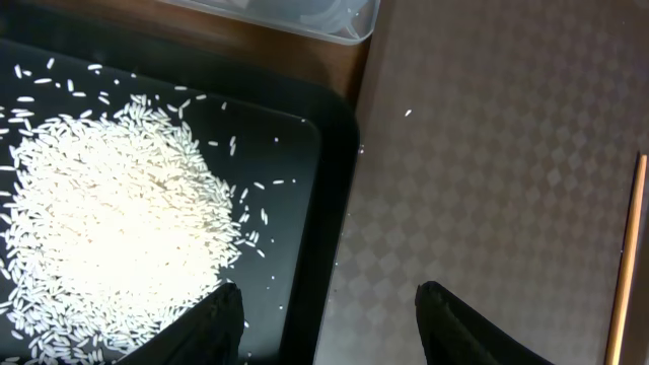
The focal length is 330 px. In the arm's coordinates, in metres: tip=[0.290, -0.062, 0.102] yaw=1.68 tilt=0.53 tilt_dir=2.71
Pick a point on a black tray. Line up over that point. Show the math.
Black tray: pixel (282, 107)
Spot straight below the gripper: (273, 236)
Error right in the picture ≈ 0.004 m
Error up in the picture ≈ 0.077 m
Picture right, in the arm's axes = (cos(yaw), sin(yaw)) = (cos(1.68), sin(1.68)) = (-0.109, 0.994)
Picture up, in the arm's axes = (-sin(yaw), cos(yaw)) = (-0.994, -0.109)
Move = error right * picture right + error up * picture up = 0.004 * (-0.109, 0.994) + 0.077 * (-0.994, -0.109) = (-0.077, -0.004) m
New position = tip + move = (0.290, -0.062) + (-0.077, -0.004) = (0.213, -0.066) m
Distance to move = sqrt((-0.077)^2 + (-0.004)^2) = 0.077 m
Lined up to begin with (within 0.02 m)? 0.077 >= 0.02, so no
